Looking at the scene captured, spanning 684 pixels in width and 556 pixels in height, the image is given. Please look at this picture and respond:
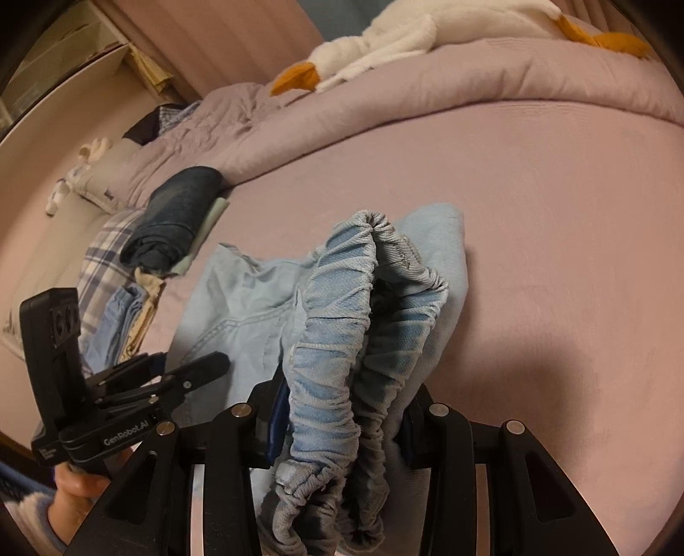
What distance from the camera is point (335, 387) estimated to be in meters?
0.069

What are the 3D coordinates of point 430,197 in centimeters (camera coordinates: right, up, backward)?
(7.4, 8.2, -20.6)

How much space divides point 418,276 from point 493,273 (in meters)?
0.093

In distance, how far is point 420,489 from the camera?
0.078m

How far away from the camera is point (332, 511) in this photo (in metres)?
0.062

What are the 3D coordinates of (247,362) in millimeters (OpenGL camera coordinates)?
(-65, -47, -166)

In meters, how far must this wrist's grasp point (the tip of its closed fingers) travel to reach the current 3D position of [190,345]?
0.130

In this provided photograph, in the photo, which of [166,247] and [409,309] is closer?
[409,309]

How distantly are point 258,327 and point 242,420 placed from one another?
0.110 meters

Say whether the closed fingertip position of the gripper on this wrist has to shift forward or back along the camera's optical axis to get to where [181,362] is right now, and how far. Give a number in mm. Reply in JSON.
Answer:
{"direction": "forward", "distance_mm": 43}

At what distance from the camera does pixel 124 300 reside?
37.9cm

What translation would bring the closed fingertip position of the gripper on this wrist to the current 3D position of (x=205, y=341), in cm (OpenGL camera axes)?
(-10.6, 0.0, -5.1)

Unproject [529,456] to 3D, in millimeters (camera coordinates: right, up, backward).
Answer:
(53, -47, -51)

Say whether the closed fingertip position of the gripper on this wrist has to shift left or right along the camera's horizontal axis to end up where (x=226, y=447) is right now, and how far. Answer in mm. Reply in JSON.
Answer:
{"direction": "left", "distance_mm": 33}

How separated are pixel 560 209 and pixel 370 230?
0.551 ft

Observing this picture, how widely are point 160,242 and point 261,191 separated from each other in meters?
0.199

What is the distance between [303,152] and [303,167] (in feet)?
0.141

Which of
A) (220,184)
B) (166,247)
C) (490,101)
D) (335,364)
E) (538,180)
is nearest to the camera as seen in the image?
(335,364)

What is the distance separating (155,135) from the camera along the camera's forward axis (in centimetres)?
76.4

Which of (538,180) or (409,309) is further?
(538,180)

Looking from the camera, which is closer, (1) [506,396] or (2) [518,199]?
(1) [506,396]

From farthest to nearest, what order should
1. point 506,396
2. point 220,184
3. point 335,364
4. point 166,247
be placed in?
1. point 220,184
2. point 166,247
3. point 506,396
4. point 335,364

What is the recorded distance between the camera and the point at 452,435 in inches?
2.46

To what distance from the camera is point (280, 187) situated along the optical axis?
1.218ft

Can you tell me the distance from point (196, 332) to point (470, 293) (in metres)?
0.198

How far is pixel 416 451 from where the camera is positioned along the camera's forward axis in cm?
6.5

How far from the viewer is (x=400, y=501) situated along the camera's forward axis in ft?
0.259
